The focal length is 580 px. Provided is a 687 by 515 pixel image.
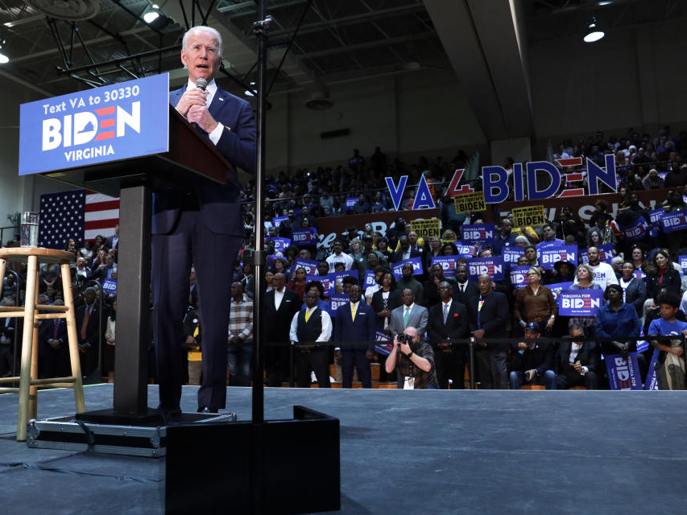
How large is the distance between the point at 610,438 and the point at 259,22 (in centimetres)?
179

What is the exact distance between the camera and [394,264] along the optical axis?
8.29 meters

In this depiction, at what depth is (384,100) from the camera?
20462mm

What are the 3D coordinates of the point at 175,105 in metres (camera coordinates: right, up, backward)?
(-0.64, 0.58, -2.24)

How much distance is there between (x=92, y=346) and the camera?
7967 millimetres

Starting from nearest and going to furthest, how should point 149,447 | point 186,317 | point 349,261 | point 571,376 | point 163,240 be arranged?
point 149,447, point 163,240, point 571,376, point 186,317, point 349,261

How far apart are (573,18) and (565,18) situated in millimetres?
229

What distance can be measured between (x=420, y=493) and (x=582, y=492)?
383 mm

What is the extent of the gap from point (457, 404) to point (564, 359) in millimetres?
3116

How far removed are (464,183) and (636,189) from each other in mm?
3549

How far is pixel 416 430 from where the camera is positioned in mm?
2301

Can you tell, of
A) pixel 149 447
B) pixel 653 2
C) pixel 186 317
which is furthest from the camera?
pixel 653 2

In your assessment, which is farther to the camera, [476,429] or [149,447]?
[476,429]

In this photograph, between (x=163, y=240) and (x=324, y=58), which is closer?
(x=163, y=240)

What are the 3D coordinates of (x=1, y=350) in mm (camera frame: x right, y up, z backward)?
(-4796, -1303, -8166)

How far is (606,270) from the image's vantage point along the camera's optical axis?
6914 millimetres

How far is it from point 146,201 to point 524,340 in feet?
13.8

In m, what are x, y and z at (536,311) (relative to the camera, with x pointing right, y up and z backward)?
(2.11, -0.59, -6.41)

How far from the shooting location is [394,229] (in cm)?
1091

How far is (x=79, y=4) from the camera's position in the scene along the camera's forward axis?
35.4 ft

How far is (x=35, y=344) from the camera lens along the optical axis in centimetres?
249

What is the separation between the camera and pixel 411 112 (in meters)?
20.1

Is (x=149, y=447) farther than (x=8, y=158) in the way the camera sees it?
No
